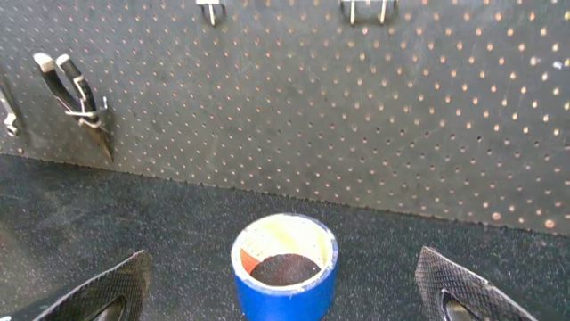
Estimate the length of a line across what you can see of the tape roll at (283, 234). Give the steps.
Physical size ≈ 8.1 cm
Edges: (233, 267), (336, 267)
Size in pixels = 336 - 233 = 103 px
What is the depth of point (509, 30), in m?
0.253
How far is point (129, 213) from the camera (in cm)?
37.0
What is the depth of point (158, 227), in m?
0.347
